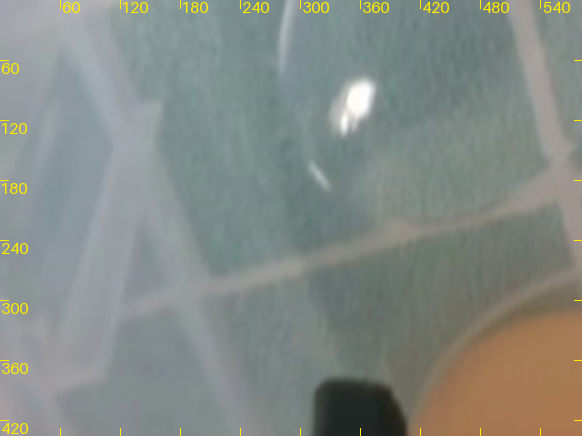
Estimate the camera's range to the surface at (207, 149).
About 14.3 cm.
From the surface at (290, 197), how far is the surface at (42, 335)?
About 3.8 cm.
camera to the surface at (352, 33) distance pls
About 13.6 cm.
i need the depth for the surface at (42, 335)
About 15.8 cm.
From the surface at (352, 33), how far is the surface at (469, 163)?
About 2.1 cm.
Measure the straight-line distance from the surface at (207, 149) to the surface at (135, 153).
About 0.9 cm.
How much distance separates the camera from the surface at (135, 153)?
About 14.5 cm.
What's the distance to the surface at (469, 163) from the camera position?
About 14.3 cm.
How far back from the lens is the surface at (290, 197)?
About 14.6 cm.
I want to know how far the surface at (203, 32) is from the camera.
About 13.6 cm.
